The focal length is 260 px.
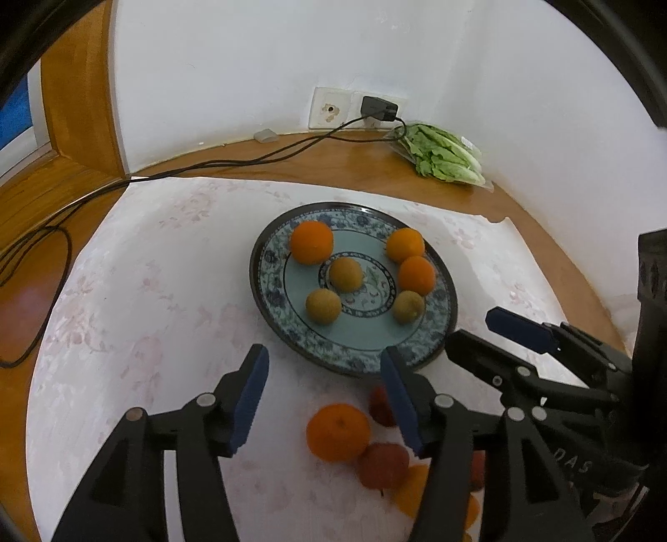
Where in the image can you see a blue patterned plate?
[442,333]

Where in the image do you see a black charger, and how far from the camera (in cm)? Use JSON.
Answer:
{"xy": [379, 107], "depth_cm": 40.6}

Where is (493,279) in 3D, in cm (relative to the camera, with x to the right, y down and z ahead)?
(20.7, -0.8, 26.2)

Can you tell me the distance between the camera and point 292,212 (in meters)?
0.229

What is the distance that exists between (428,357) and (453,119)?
2.258ft

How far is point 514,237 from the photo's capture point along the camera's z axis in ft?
1.087

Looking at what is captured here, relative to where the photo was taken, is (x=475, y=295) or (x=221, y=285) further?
(x=475, y=295)

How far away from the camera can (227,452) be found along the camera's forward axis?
0.063m

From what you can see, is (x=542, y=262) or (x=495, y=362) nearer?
(x=495, y=362)

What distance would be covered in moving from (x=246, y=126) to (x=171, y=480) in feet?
1.502

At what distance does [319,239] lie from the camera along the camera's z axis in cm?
19.3

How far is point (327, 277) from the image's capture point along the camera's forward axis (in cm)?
20.8

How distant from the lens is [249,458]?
121 millimetres

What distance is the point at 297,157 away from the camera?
13.86 inches

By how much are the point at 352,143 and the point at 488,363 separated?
45.1 centimetres

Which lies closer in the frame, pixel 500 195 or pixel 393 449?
pixel 393 449

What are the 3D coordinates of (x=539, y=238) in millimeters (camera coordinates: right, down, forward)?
(480, -104, 409)

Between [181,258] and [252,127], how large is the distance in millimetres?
291

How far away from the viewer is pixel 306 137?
41.1 cm
